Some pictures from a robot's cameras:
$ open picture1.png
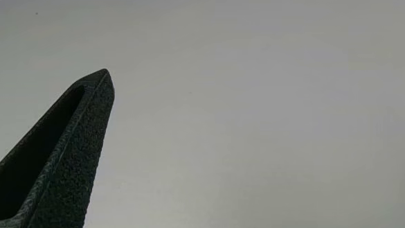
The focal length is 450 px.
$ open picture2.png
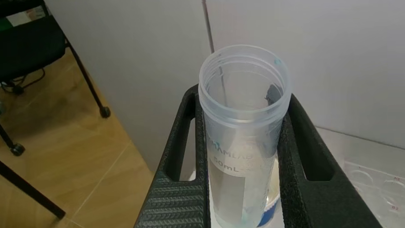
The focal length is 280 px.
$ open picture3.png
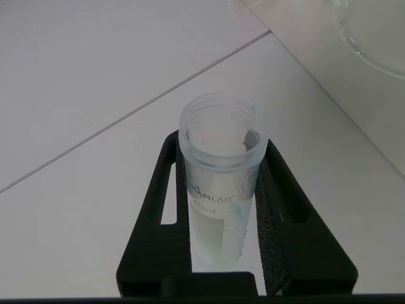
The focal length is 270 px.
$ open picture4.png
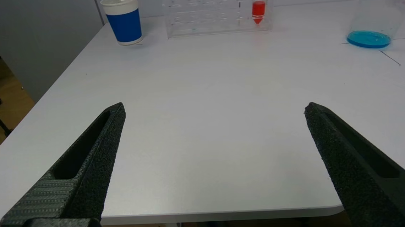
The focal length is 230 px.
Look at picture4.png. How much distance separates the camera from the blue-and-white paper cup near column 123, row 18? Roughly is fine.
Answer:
Maybe 0.49 meters.
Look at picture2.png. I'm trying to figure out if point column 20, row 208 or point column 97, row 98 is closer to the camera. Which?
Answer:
Point column 20, row 208, I think.
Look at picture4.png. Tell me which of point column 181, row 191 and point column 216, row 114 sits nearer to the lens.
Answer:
It looks like point column 181, row 191 is nearer.
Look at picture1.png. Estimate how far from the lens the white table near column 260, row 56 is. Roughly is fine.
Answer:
0.35 meters or so.
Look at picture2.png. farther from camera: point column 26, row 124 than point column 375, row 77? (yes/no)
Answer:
yes
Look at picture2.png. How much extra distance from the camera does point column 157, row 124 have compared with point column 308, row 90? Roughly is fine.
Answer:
I'd say 0.38 meters.
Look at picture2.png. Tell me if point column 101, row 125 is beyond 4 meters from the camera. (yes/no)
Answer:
no
